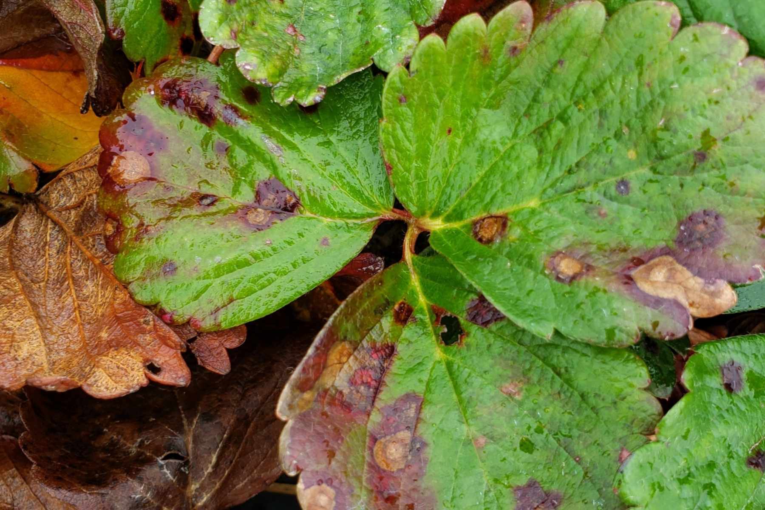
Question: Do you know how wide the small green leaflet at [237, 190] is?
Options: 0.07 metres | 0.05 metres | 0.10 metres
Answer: 0.05 metres

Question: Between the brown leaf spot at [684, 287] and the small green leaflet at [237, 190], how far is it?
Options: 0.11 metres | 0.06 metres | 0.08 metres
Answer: 0.08 metres

